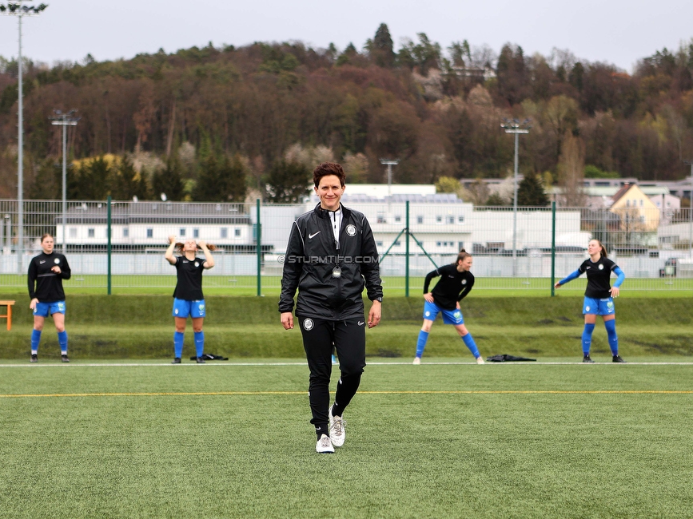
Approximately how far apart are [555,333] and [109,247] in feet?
32.7

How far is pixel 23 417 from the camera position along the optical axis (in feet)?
22.1

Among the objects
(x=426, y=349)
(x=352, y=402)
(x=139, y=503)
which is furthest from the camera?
(x=426, y=349)

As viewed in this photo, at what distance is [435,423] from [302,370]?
15.8ft

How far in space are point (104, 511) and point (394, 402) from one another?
4.15m

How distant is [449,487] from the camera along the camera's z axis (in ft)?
14.6

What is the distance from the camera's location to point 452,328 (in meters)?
17.4

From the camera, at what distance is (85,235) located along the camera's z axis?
1863 centimetres

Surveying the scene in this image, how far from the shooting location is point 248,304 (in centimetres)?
1799

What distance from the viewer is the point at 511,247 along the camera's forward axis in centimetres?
2021

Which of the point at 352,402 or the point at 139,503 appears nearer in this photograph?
the point at 139,503

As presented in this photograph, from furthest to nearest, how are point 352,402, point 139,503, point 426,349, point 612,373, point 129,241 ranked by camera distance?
point 129,241, point 426,349, point 612,373, point 352,402, point 139,503

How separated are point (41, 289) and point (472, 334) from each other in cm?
855

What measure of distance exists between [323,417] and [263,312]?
1248cm

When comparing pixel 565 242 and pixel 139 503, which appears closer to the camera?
pixel 139 503

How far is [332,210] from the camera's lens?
5.45 m

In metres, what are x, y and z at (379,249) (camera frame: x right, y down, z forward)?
(0.82, -0.25, 20.21)

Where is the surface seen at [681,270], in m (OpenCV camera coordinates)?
(8.20, 0.26, 19.80)

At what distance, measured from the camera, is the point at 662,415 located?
22.7 feet

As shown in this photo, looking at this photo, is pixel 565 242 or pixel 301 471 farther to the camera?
pixel 565 242

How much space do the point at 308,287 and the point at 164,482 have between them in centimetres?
159

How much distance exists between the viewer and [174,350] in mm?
13552

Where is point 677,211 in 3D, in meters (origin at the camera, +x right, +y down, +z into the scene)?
(8.04, -1.18, 19.64)
